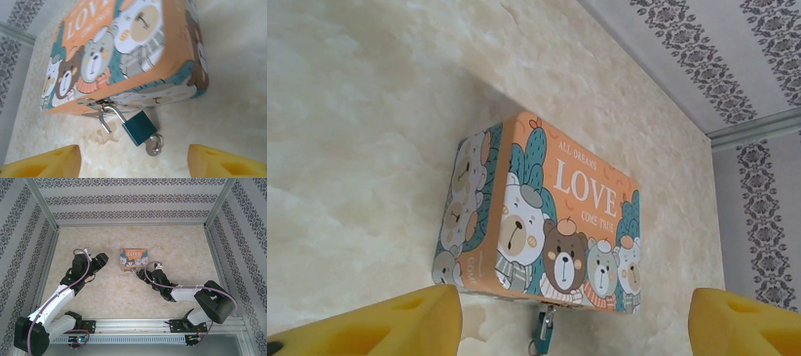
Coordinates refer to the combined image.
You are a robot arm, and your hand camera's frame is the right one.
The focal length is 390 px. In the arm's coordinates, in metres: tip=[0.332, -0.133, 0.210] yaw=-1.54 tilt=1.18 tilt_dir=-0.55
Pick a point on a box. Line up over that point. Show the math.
Box: pixel (550, 221)
Going straight down, the gripper lands at: (281, 319)
Error right in the image ≈ 0.125 m
Error up in the image ≈ 0.071 m
Image right, in the arm's axes = (cos(yaw), sin(yaw)) = (cos(-1.54), sin(-1.54)) = (0.031, -1.000)
Image up, in the arm's axes = (-sin(yaw), cos(yaw)) = (1.000, 0.031)
Move = error right · image right + error up · image up = 0.125 · (0.031, -1.000) + 0.071 · (1.000, 0.031) = (0.075, -0.123) m
New position = tip + move = (0.332, -0.133) + (0.075, -0.123) = (0.407, -0.256) m
Length of the move = √(0.075² + (-0.123)²) = 0.144 m
Lined up to begin with (within 0.02 m)? 0.144 ≥ 0.02, so no
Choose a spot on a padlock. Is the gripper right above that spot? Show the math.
Padlock: pixel (542, 330)
Going straight down, the gripper lands at: (281, 319)
Error right in the image ≈ 0.189 m
Error up in the image ≈ -0.001 m
Image right, in the arm's axes = (cos(yaw), sin(yaw)) = (cos(-1.54), sin(-1.54)) = (0.031, -1.000)
Image up, in the arm's axes = (-sin(yaw), cos(yaw)) = (1.000, 0.031)
Move = error right · image right + error up · image up = 0.189 · (0.031, -1.000) + (-0.001) · (1.000, 0.031) = (0.005, -0.189) m
New position = tip + move = (0.332, -0.133) + (0.005, -0.189) = (0.337, -0.322) m
Length of the move = √(0.005² + (-0.189)²) = 0.189 m
Lined up (within 0.02 m)? 0.189 ≥ 0.02, so no
